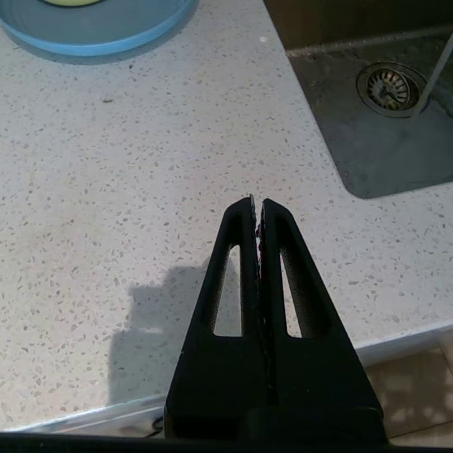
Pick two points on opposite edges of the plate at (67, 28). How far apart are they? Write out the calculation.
True size ~ 14.2 cm
Edges: (4, 28), (172, 28)
Apparent size = 172 - 4 = 168 px
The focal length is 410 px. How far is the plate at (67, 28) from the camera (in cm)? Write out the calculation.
Distance = focal length * true size / apparent size = 410 * 14.2 / 168 = 34.7 cm
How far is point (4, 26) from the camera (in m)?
0.345
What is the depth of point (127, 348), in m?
0.260
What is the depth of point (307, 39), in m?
0.664
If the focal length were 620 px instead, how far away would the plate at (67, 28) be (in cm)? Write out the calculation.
Distance = focal length * true size / apparent size = 620 * 14.2 / 168 = 52.4 cm
